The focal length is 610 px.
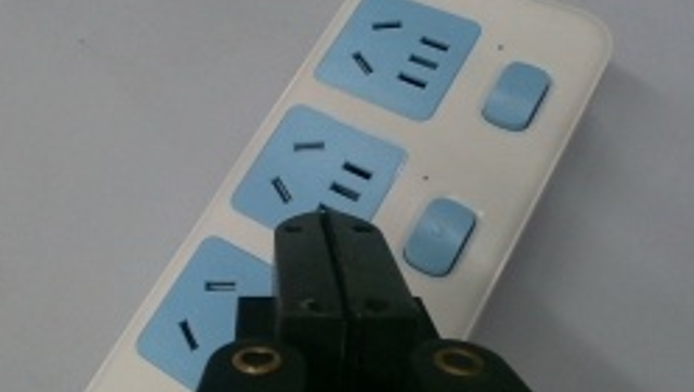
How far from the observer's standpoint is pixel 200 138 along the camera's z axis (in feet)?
0.629

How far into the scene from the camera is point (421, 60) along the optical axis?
0.164 meters

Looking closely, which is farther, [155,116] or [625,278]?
[155,116]

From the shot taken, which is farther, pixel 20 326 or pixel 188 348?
pixel 20 326

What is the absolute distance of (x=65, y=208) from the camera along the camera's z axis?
0.610 ft

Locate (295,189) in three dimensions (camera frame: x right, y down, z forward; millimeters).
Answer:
(-13, -2, 151)

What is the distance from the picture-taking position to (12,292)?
0.575ft

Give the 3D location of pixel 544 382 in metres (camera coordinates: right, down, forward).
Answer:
(0.048, 0.046, 0.157)

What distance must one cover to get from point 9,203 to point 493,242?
0.497ft

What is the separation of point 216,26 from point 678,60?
0.467 ft

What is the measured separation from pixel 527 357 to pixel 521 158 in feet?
0.165

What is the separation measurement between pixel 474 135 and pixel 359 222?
58 millimetres

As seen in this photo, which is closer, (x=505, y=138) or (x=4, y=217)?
(x=505, y=138)

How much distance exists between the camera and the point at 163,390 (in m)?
0.133

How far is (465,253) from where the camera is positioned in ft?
0.465

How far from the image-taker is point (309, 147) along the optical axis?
0.155m

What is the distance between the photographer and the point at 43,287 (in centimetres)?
17.5

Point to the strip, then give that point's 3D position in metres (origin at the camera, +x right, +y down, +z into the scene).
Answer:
(395, 144), at (0.011, -0.013, 0.154)
